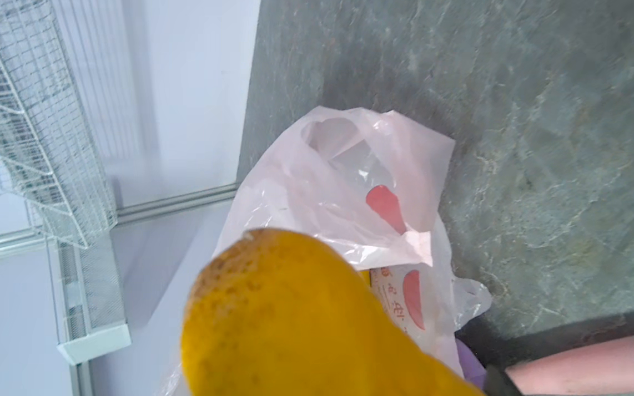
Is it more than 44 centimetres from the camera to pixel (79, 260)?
yes
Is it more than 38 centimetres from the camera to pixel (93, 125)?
yes
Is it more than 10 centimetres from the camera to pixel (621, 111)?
yes
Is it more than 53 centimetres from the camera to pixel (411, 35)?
no
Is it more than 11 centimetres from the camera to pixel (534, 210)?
yes
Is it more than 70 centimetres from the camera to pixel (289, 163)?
no
